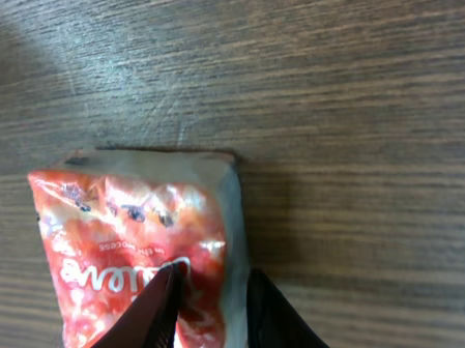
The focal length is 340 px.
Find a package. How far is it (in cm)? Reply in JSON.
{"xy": [138, 208], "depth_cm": 9.0}
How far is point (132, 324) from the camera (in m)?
0.062
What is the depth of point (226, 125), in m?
0.094
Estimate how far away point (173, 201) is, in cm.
8.6
